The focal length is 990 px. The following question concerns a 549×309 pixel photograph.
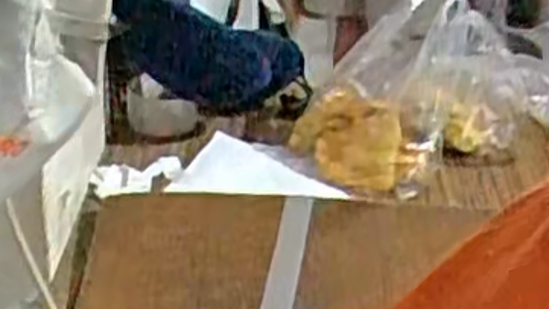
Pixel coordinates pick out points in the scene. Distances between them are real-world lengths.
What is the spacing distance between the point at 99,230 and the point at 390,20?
1.366 feet

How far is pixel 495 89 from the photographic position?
1173 mm

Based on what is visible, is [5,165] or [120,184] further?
[120,184]

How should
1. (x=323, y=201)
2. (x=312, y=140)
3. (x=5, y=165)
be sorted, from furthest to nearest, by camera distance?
1. (x=312, y=140)
2. (x=323, y=201)
3. (x=5, y=165)

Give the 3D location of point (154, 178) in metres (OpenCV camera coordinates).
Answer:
(-0.131, 0.027, 1.083)

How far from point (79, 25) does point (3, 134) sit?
66mm

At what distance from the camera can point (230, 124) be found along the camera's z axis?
124.0cm

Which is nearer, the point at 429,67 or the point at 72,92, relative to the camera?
the point at 72,92

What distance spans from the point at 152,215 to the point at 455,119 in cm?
39.0

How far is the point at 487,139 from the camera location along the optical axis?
1.189 m

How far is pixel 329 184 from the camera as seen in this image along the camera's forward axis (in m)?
1.086

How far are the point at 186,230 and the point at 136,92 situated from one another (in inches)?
9.26

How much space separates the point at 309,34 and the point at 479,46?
1.750 metres

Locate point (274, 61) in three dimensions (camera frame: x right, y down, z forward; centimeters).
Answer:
(0.0, -11.0, 117.5)

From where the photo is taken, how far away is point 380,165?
109.8 cm

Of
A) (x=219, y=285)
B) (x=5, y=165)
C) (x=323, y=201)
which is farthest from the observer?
(x=323, y=201)

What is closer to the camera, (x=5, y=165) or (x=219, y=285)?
(x=5, y=165)

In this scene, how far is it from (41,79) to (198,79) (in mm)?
691

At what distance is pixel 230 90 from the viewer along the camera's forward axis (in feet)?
3.911

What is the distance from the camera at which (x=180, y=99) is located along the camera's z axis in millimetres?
1183

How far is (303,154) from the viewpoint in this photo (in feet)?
3.717

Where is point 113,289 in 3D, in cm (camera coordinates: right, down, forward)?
(-14.6, 12.3, 89.6)

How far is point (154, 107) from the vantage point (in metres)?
1.174
